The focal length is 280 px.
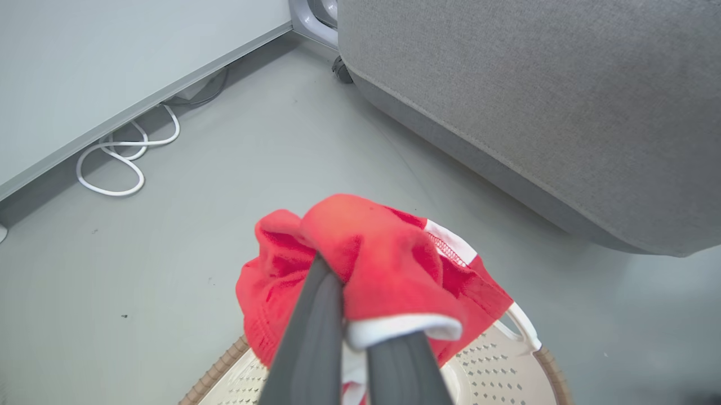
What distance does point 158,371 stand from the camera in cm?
33.2

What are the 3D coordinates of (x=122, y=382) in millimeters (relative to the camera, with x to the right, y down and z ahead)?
(-298, 236, 324)

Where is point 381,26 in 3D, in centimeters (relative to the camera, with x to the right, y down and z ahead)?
(2.7, -22.4, 36.2)

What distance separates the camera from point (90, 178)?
18.75 inches

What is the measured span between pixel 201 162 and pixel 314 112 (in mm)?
236

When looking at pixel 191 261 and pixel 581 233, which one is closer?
pixel 581 233

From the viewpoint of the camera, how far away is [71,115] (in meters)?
0.399

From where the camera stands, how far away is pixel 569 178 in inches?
11.92

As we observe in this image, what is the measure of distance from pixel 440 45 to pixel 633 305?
45.7 centimetres

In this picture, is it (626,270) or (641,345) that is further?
(626,270)

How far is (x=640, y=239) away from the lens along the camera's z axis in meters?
0.288

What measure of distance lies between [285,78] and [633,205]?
2.088 ft

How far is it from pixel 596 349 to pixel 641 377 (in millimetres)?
63

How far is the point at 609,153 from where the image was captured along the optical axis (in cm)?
25.8

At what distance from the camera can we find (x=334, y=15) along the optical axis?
64.6 cm

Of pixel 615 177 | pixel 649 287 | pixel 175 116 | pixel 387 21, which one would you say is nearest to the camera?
pixel 615 177

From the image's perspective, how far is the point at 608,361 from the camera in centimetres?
34.4

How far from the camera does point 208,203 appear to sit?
17.99 inches

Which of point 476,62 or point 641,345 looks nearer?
point 476,62

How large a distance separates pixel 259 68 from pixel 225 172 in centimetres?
30.2

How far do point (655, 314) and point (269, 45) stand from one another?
0.915m

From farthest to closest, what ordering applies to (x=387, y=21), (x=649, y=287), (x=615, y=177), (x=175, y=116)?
(x=175, y=116)
(x=649, y=287)
(x=387, y=21)
(x=615, y=177)

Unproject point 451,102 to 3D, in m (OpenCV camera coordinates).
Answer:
(0.117, -0.120, 0.355)
